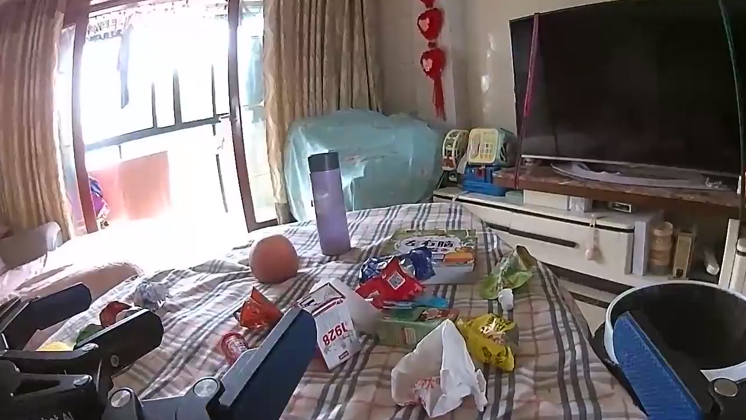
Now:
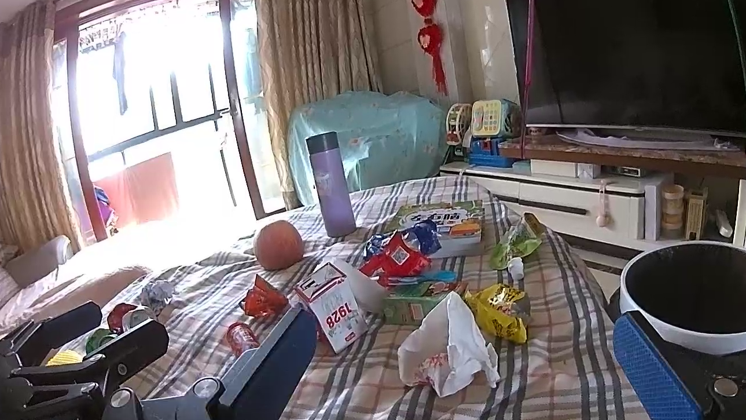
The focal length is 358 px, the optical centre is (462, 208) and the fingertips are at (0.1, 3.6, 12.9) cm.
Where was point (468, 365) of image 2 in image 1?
[458, 389]
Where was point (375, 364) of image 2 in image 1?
[368, 383]
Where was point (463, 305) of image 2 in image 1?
[456, 332]
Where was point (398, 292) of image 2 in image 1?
[392, 315]
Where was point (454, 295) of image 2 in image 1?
[449, 323]
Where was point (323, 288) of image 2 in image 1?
[322, 307]
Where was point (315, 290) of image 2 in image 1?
[314, 308]
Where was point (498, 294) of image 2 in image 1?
[489, 324]
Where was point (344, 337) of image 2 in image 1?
[337, 355]
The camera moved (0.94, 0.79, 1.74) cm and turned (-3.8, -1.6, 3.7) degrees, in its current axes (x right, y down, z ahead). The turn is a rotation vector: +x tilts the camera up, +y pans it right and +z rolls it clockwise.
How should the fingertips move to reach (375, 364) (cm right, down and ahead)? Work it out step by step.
Same point in image 1: (368, 383)
Lens distortion: too large to triangulate
Estimated depth ≈ 30.7 cm
Right of the camera ≈ -8.1 cm
Down from the camera ≈ 14.8 cm
From the fingertips = (right, down, depth) - fingertips = (-8.1, 14.8, 30.7) - (0.1, 3.6, 12.9) = (-8.2, 11.2, 17.8) cm
If I closed now, would that point be between the fingertips? no
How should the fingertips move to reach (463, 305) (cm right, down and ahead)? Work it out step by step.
Same point in image 1: (456, 332)
Lens distortion: too large to triangulate
Estimated depth ≈ 28.3 cm
Right of the camera ≈ 0.1 cm
Down from the camera ≈ 7.9 cm
From the fingertips = (right, down, depth) - fingertips = (0.1, 7.9, 28.3) - (0.1, 3.6, 12.9) = (0.0, 4.3, 15.4) cm
If I closed now, would that point be between the fingertips? no
